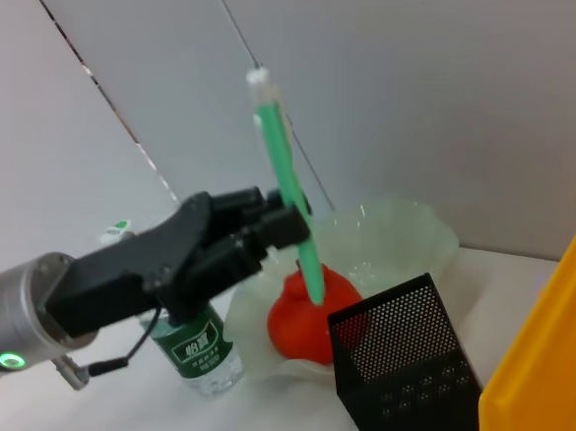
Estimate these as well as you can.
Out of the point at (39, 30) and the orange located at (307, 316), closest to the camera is the orange located at (307, 316).
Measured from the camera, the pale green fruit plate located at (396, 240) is 22.0 inches away.
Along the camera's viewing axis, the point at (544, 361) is 10.9 inches out.
